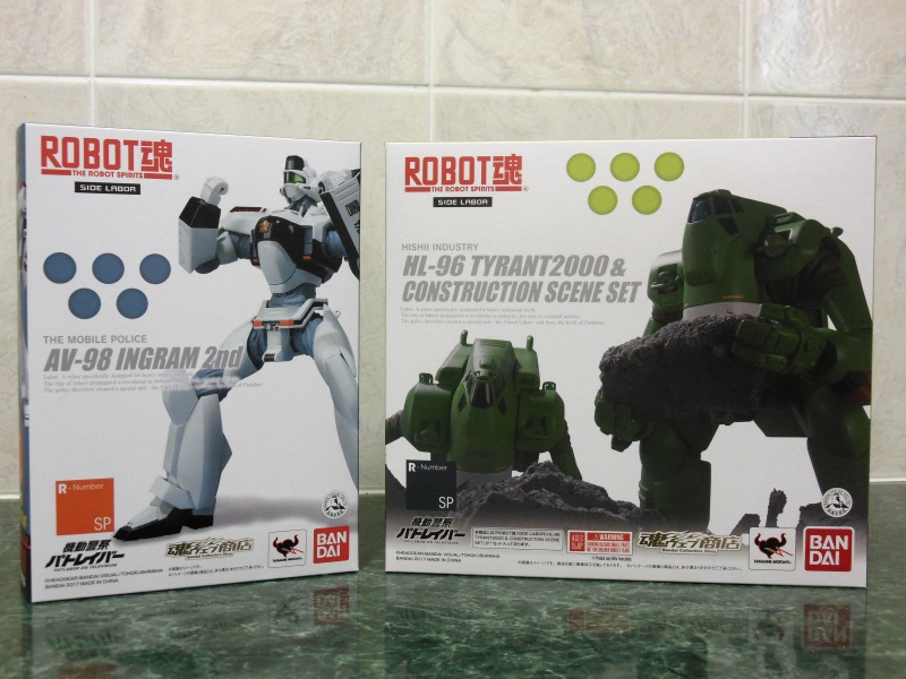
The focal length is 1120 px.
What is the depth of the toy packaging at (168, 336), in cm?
49.9
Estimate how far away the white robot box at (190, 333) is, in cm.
49.9
